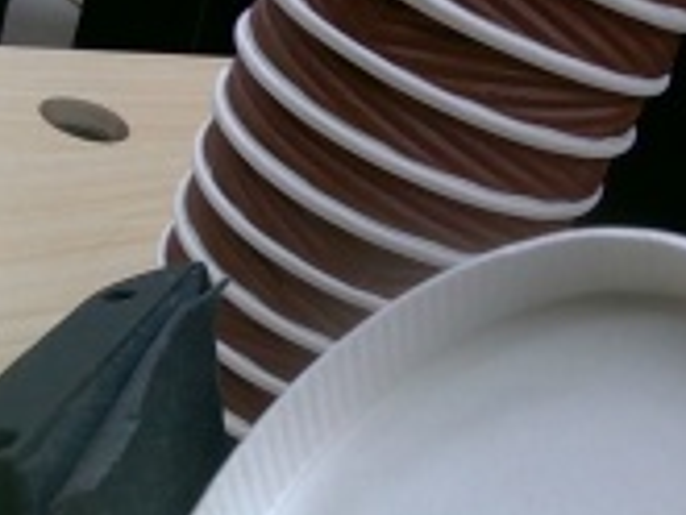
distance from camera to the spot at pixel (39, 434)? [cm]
7.0 cm

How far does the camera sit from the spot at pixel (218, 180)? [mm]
195 mm

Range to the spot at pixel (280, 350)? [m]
0.194 m

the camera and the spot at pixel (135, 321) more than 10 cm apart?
No

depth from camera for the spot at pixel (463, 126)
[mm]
167 mm

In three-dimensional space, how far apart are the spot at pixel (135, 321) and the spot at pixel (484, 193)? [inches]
3.9 in

